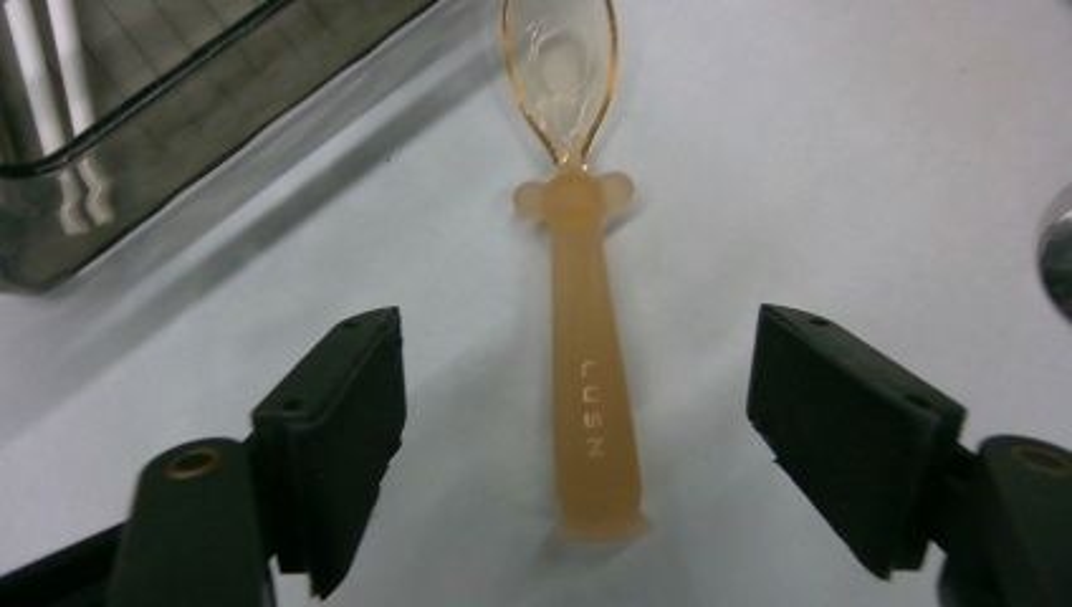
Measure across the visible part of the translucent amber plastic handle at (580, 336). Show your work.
Physical span ≈ 8.1 cm
Endpoints: (572, 170), (591, 538)
Apparent span = √((591 - 572)² + (538 - 170)²) = 368 px
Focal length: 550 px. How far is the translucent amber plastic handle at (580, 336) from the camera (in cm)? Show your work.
Distance = focal length · physical span / apparent span = 550 · 8.1 / 368 = 12.1 cm
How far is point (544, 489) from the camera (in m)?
0.126
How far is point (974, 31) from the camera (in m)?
0.138
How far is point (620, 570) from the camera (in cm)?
12.4
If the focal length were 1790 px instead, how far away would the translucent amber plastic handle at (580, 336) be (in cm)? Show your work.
Distance = focal length · physical span / apparent span = 1790 · 8.1 / 368 = 39.4 cm
